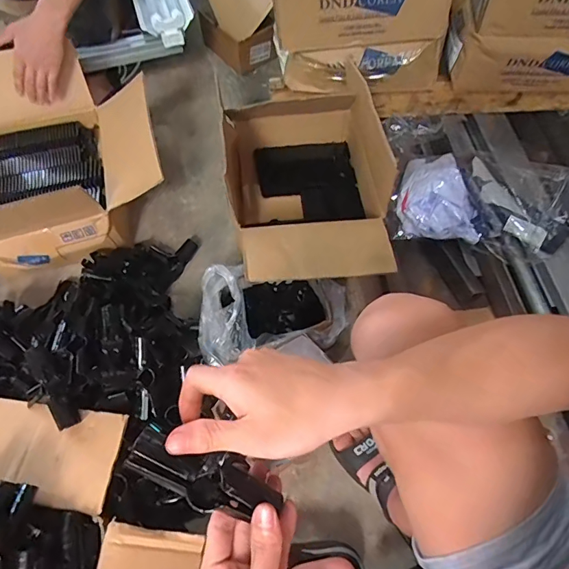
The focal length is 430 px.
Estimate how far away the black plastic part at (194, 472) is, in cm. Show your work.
Endpoints: (128, 450), (282, 507)
Physical size: about 12.5 cm
Size in pixels = sqrt((282 - 128)^2 + (507 - 450)^2) = 164 px
Depth = focal length * physical size / size in pixels = 430 * 12.5 / 164 = 32.8 cm
